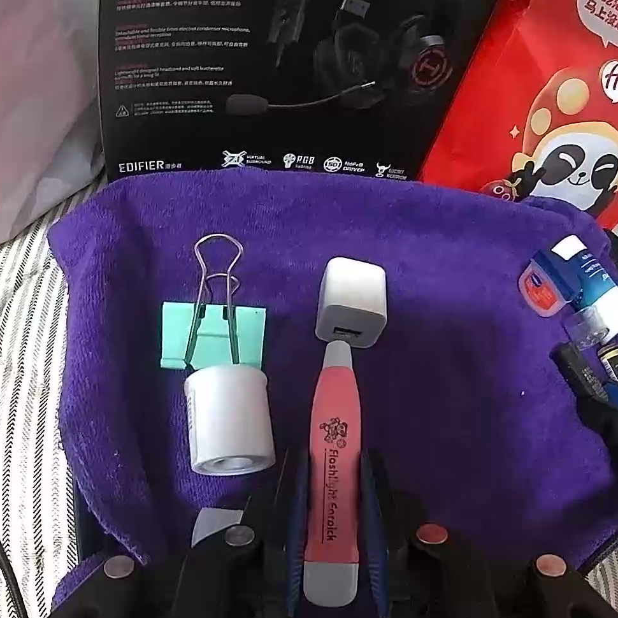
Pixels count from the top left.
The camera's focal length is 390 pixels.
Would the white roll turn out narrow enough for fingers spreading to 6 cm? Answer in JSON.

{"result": true}

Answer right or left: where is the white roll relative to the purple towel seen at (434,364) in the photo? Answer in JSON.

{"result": "left"}

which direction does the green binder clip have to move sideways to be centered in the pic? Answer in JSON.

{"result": "right"}

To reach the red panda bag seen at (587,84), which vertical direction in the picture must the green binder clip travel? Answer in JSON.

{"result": "up"}

